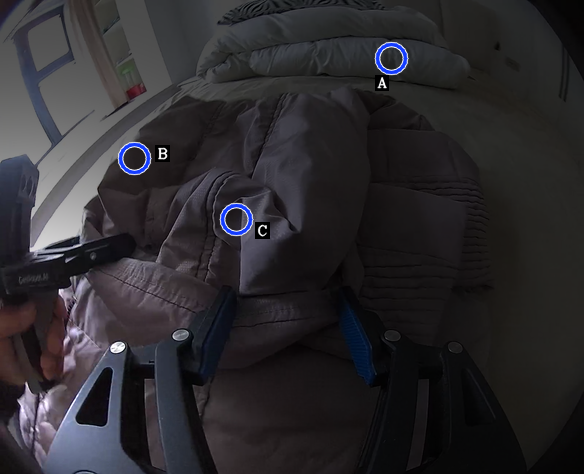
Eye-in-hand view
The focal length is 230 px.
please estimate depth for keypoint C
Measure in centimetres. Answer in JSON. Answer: {"value_cm": 13.4}
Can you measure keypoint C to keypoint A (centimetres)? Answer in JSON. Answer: {"value_cm": 68.5}
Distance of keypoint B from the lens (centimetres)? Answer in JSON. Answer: {"value_cm": 18.3}
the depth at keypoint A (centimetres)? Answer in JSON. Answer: {"value_cm": 45.1}
